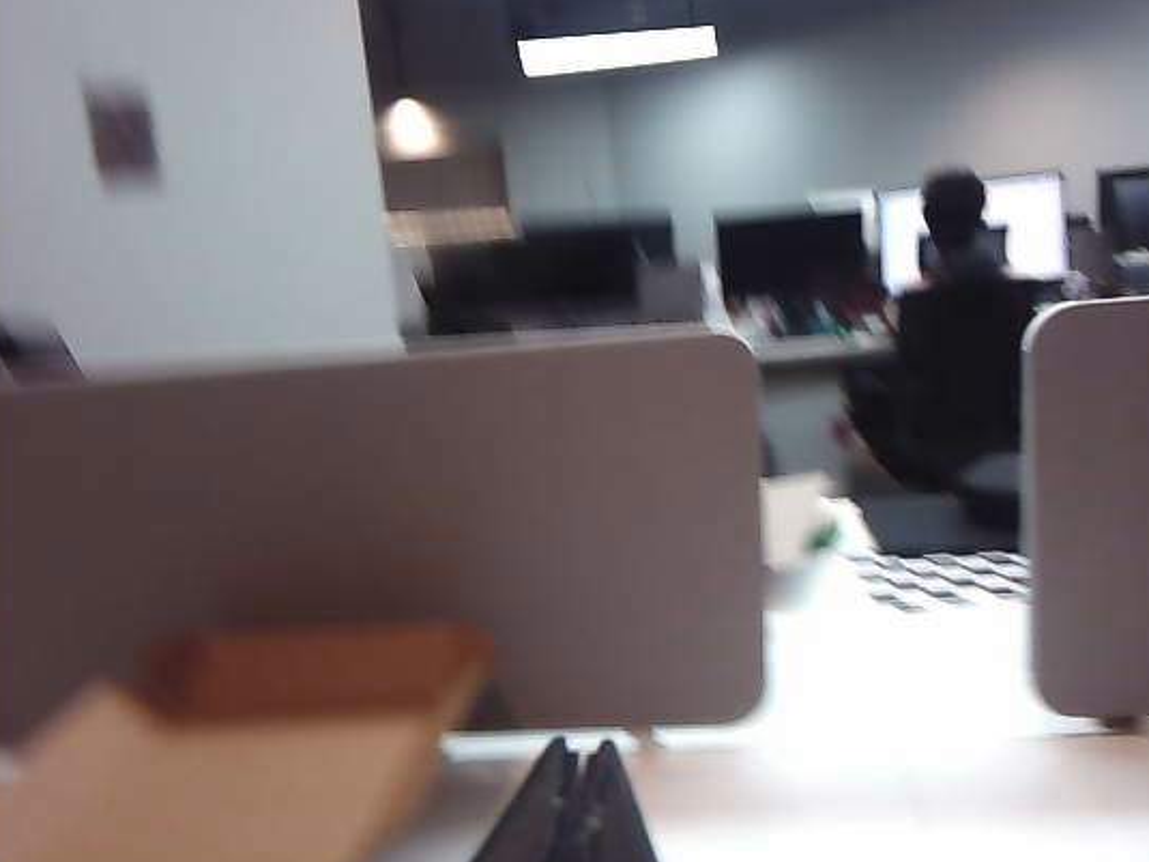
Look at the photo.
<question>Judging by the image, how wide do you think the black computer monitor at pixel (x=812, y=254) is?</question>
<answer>about 37.2 cm</answer>
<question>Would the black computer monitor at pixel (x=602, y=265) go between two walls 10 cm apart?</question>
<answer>no</answer>
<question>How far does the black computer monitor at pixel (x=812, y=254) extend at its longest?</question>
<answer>about 65.9 cm</answer>
